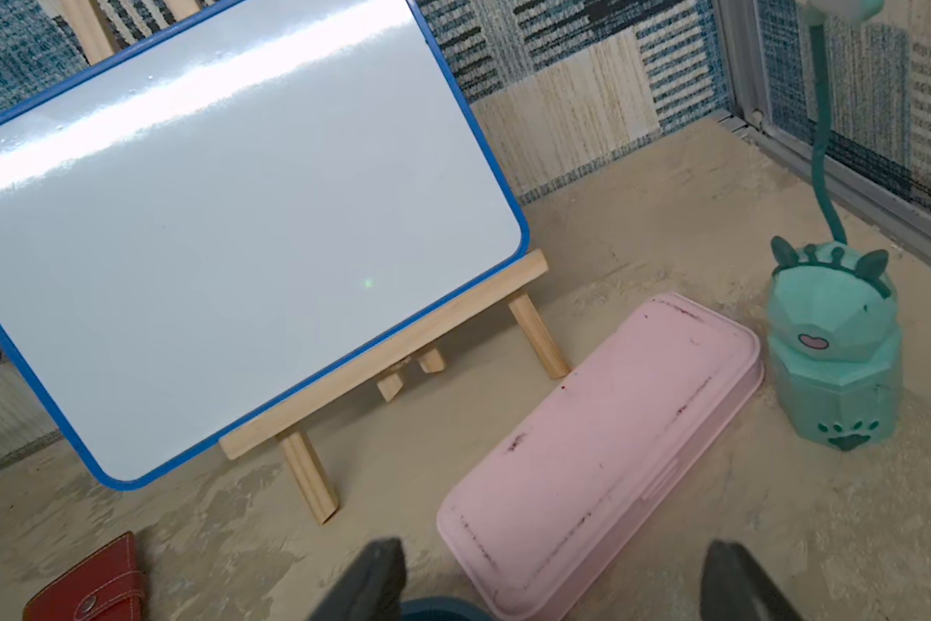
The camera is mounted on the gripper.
Query: How far does the camera sit from the pink case at [546, 509]?
A) 67 cm B) 31 cm C) 45 cm
Result: B
